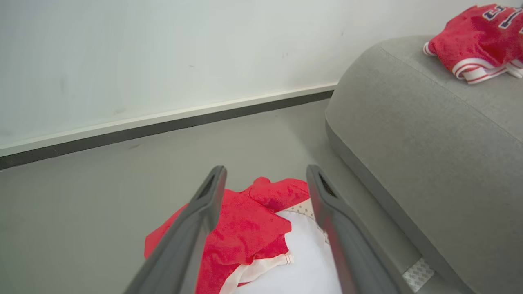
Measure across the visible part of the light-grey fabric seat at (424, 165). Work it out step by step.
Physical span: about 48.1 cm
Edge pixels: (424, 36), (424, 255)
Span in pixels = 255 - 36 = 219 px
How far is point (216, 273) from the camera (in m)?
0.30
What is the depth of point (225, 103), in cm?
63.5
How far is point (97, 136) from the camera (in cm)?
52.9
